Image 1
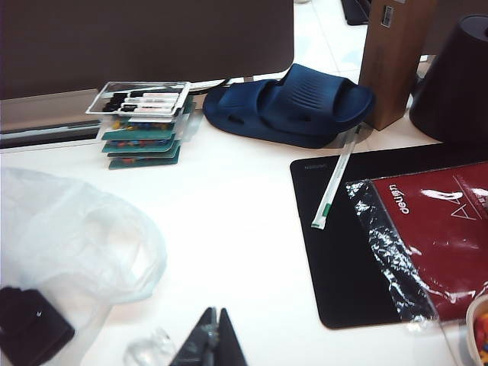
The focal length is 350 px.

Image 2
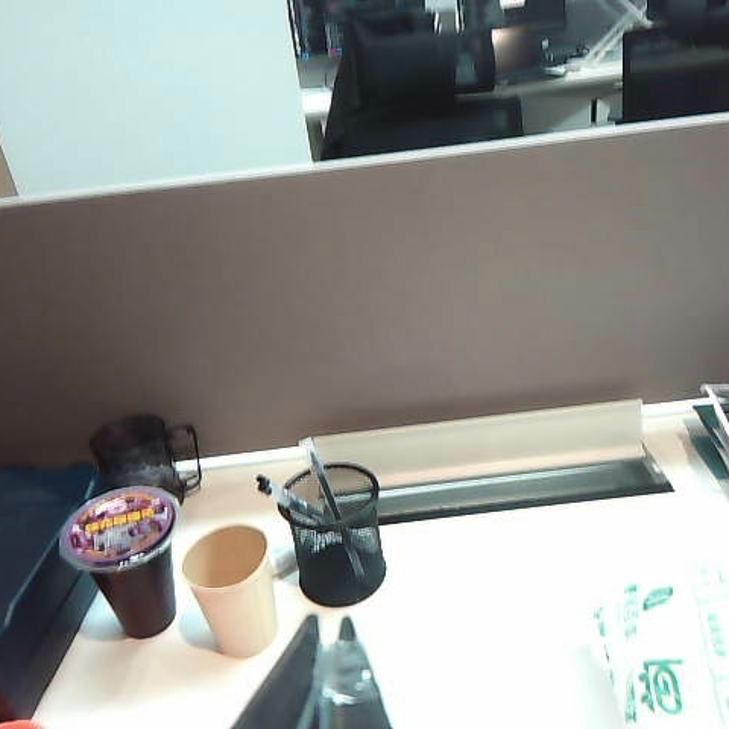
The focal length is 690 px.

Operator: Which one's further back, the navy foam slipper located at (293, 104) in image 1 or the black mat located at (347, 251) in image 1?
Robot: the navy foam slipper
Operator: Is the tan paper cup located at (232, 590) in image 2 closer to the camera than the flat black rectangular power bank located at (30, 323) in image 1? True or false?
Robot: false
